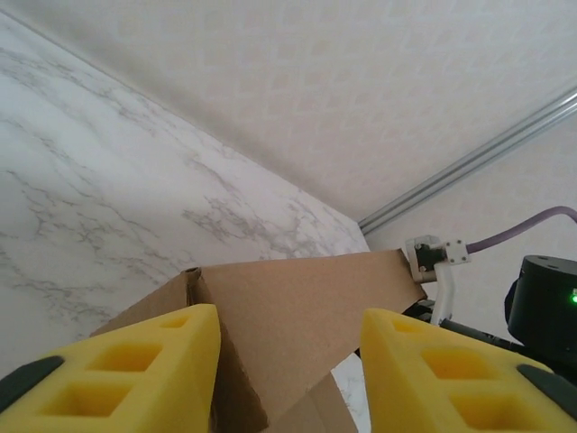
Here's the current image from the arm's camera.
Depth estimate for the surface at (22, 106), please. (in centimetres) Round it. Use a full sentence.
The estimated depth of the surface at (22, 106) from the camera is 29 cm.

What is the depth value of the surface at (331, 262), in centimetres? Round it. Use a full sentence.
Measured from the camera, the surface at (331, 262) is 19 cm away.

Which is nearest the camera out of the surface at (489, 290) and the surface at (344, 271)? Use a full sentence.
Weighing the surface at (489, 290) against the surface at (344, 271) for camera distance, the nearer is the surface at (344, 271).

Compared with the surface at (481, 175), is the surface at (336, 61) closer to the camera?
Yes

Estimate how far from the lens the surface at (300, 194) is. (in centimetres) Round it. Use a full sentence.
Seen from the camera, the surface at (300, 194) lies at a depth of 67 cm.

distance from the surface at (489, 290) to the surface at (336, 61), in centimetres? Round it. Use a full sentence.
As the crow flies, the surface at (489, 290) to the surface at (336, 61) is 56 cm.

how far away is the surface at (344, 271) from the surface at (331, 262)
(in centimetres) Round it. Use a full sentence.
The surface at (331, 262) and the surface at (344, 271) are 1 cm apart.

